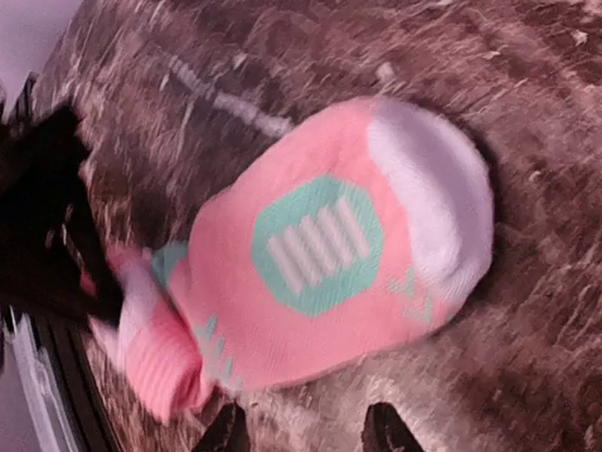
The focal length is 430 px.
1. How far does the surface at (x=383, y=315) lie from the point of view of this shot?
Measured from the camera, the surface at (x=383, y=315) is 140 mm away.
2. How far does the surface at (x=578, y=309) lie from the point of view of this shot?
Measured from the camera, the surface at (x=578, y=309) is 113 mm away.
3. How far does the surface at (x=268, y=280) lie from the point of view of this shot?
Measured from the camera, the surface at (x=268, y=280) is 166 mm away.
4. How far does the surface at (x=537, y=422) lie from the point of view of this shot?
Measured from the camera, the surface at (x=537, y=422) is 113 mm away.
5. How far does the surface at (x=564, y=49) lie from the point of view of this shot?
Measured from the camera, the surface at (x=564, y=49) is 127 mm away.
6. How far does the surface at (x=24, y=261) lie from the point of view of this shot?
Measured from the camera, the surface at (x=24, y=261) is 154 mm away.
